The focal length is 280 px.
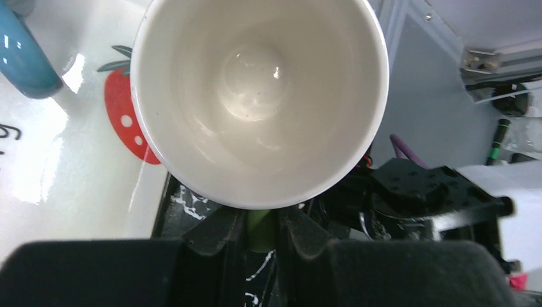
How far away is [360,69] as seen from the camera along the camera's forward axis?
101 mm

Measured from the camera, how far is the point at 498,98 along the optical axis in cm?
48.4

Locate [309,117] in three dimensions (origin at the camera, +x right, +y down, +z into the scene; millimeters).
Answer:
(20, -18, 126)

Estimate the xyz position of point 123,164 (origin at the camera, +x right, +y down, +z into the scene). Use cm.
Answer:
(-10.2, 0.6, 19.6)

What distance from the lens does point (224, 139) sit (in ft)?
0.41

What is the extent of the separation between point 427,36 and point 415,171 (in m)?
0.28

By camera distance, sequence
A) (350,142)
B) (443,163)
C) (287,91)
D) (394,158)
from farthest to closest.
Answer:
(443,163) → (394,158) → (287,91) → (350,142)

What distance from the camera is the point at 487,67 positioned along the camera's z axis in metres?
0.43

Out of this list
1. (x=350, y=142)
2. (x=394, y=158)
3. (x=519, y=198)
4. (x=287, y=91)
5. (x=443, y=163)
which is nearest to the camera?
(x=350, y=142)

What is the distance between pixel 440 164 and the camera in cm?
42.1

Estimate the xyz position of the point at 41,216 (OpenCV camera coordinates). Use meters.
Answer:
(-0.143, 0.038, 0.174)

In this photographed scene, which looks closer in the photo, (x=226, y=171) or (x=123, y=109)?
(x=226, y=171)

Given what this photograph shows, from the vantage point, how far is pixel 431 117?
15.82 inches

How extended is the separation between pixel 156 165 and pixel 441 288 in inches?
7.97

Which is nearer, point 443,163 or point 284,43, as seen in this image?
point 284,43

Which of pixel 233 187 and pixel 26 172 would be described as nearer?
pixel 233 187

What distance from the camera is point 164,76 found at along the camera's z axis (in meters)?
0.10

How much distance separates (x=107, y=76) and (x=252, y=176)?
0.466 feet

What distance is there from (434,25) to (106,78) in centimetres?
42.8

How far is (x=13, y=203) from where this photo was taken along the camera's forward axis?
0.17 metres

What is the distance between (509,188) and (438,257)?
189mm

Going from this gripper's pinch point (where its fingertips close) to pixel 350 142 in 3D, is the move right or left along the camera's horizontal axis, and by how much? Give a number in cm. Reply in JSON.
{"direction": "right", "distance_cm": 3.4}

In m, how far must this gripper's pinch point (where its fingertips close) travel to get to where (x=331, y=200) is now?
0.13

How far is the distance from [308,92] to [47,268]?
4.45 inches

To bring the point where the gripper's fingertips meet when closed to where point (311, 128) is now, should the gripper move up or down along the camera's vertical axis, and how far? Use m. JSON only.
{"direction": "up", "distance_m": 0.030}

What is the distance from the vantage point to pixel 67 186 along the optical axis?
18.0cm

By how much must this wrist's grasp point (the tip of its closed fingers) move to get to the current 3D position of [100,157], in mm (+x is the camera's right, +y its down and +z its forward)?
(-112, -17, 39)
